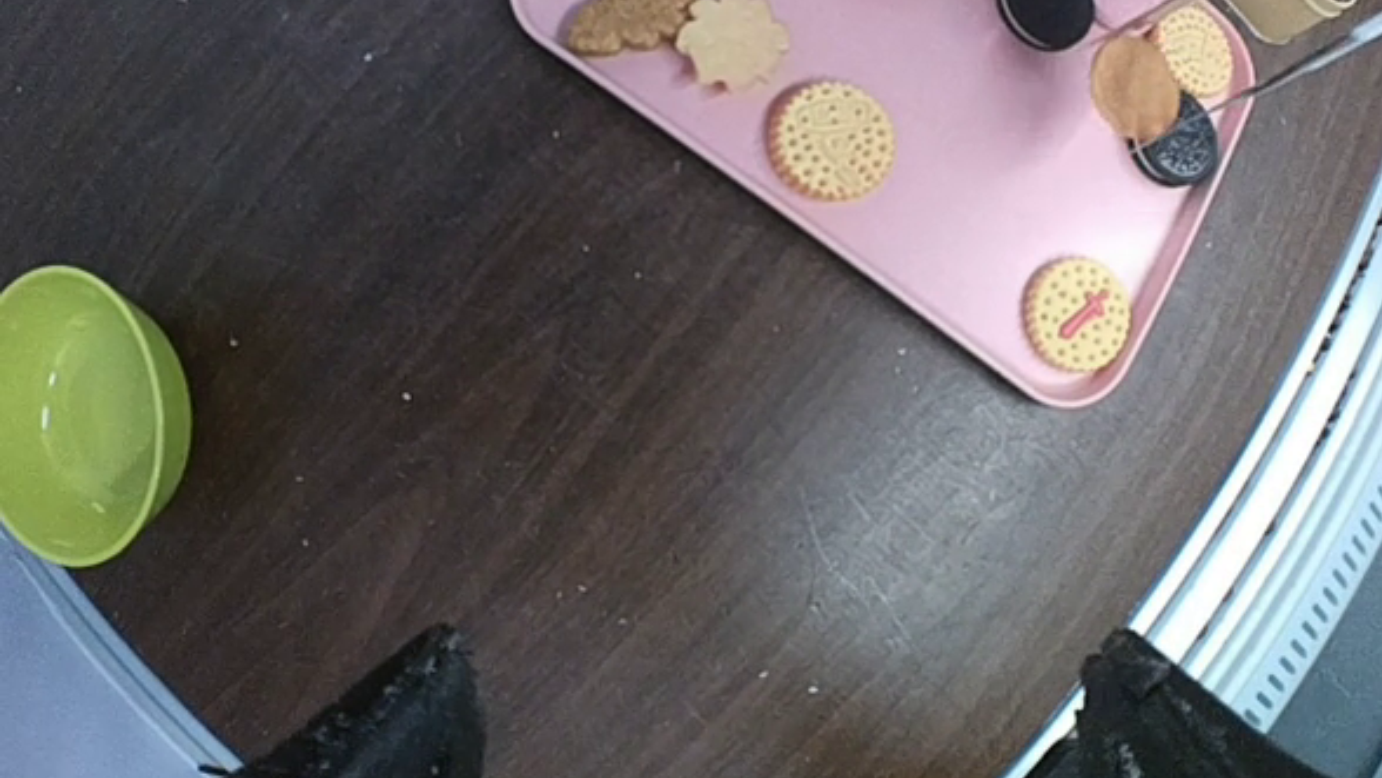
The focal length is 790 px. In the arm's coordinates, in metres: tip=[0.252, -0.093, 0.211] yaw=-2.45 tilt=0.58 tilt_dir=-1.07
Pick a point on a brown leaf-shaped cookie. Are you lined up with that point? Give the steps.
Brown leaf-shaped cookie: at (640, 12)
Spot straight below the gripper: (714, 486)
Error right in the picture: about -0.033 m
Error up in the picture: about 0.181 m
Picture right, in the arm's axes = (cos(yaw), sin(yaw)) = (cos(-2.45), sin(-2.45)) = (-0.770, -0.638)
Picture up, in the arm's axes = (-sin(yaw), cos(yaw)) = (0.638, -0.770)
Move = error right * picture right + error up * picture up = -0.033 * (-0.770, -0.638) + 0.181 * (0.638, -0.770) = (0.141, -0.118) m
Goal = tip + move = (0.252, -0.093) + (0.141, -0.118) = (0.393, -0.211) m
Distance to move = sqrt(0.141^2 + (-0.118)^2) = 0.184 m
Lined up (within 0.02 m)? 0.184 >= 0.02, so no
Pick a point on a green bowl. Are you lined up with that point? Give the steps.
Green bowl: at (97, 419)
Spot straight below the gripper: (714, 486)
Error right in the picture: about -0.269 m
Error up in the picture: about 0.010 m
Picture right, in the arm's axes = (cos(yaw), sin(yaw)) = (cos(-2.45), sin(-2.45)) = (-0.770, -0.638)
Picture up, in the arm's axes = (-sin(yaw), cos(yaw)) = (0.638, -0.770)
Move = error right * picture right + error up * picture up = -0.269 * (-0.770, -0.638) + 0.010 * (0.638, -0.770) = (0.214, 0.164) m
Goal = tip + move = (0.252, -0.093) + (0.214, 0.164) = (0.466, 0.071) m
Distance to move = sqrt(0.214^2 + 0.164^2) = 0.270 m
Lined up (within 0.02 m)? 0.270 >= 0.02, so no
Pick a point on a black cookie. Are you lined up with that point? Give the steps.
Black cookie: at (1047, 8)
Spot straight below the gripper: (714, 486)
Error right in the picture: about 0.143 m
Error up in the picture: about 0.202 m
Picture right, in the arm's axes = (cos(yaw), sin(yaw)) = (cos(-2.45), sin(-2.45)) = (-0.770, -0.638)
Picture up, in the arm's axes = (-sin(yaw), cos(yaw)) = (0.638, -0.770)
Move = error right * picture right + error up * picture up = 0.143 * (-0.770, -0.638) + 0.202 * (0.638, -0.770) = (0.019, -0.247) m
Goal = tip + move = (0.252, -0.093) + (0.019, -0.247) = (0.271, -0.340) m
Distance to move = sqrt(0.019^2 + (-0.247)^2) = 0.248 m
Lined up (within 0.02 m)? 0.248 >= 0.02, so no
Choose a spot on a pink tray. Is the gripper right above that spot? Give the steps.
Pink tray: at (1011, 179)
Spot straight below the gripper: (714, 486)
Error right in the picture: about 0.123 m
Error up in the picture: about 0.124 m
Picture right, in the arm's axes = (cos(yaw), sin(yaw)) = (cos(-2.45), sin(-2.45)) = (-0.770, -0.638)
Picture up, in the arm's axes = (-sin(yaw), cos(yaw)) = (0.638, -0.770)
Move = error right * picture right + error up * picture up = 0.123 * (-0.770, -0.638) + 0.124 * (0.638, -0.770) = (-0.016, -0.174) m
Goal = tip + move = (0.252, -0.093) + (-0.016, -0.174) = (0.236, -0.267) m
Distance to move = sqrt((-0.016)^2 + (-0.174)^2) = 0.175 m
Lined up (within 0.02 m)? 0.175 >= 0.02, so no
